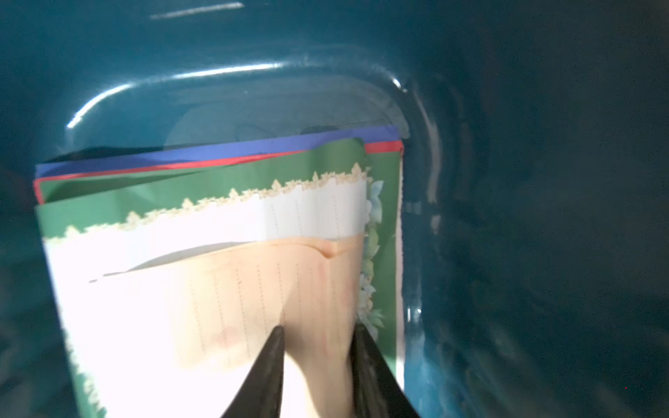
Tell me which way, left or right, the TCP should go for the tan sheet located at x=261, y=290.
left
